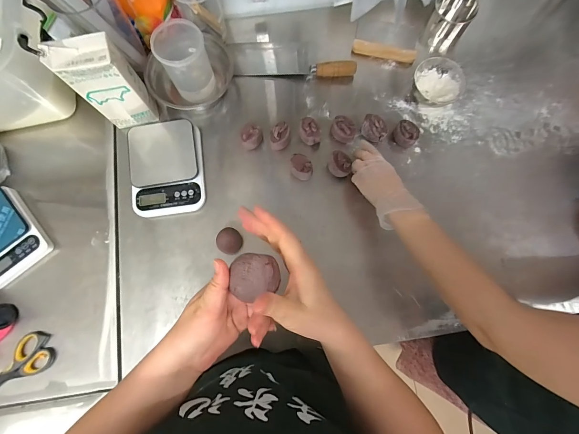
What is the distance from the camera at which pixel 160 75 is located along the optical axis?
64.2cm

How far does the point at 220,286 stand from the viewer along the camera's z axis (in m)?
0.28

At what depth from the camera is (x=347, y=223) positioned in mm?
626

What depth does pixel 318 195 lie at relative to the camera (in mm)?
625

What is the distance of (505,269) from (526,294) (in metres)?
0.06

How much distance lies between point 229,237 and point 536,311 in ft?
1.53

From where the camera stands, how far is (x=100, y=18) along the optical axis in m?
0.49

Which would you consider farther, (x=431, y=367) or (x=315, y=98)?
(x=431, y=367)

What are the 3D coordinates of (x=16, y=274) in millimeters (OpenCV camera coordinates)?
(-551, 116, 580)

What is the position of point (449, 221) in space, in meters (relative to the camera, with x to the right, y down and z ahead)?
(0.339, 0.010, 0.608)

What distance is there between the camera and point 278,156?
656 millimetres

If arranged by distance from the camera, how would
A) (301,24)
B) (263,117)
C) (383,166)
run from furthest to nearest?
(263,117) → (301,24) → (383,166)

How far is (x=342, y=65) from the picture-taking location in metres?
0.65

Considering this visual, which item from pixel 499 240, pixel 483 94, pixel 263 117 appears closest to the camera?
pixel 499 240

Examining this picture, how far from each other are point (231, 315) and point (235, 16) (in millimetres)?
700

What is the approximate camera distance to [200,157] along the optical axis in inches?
24.81

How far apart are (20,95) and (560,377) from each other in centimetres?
91.1

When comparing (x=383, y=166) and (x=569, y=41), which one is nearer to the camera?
(x=383, y=166)

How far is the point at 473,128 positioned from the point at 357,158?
297 millimetres

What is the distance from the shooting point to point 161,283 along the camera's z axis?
586 mm

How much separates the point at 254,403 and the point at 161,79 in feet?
2.17

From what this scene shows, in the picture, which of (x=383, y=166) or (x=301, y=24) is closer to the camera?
(x=383, y=166)

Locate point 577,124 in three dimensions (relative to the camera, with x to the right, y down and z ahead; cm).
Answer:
(64.0, -20.5, 63.7)
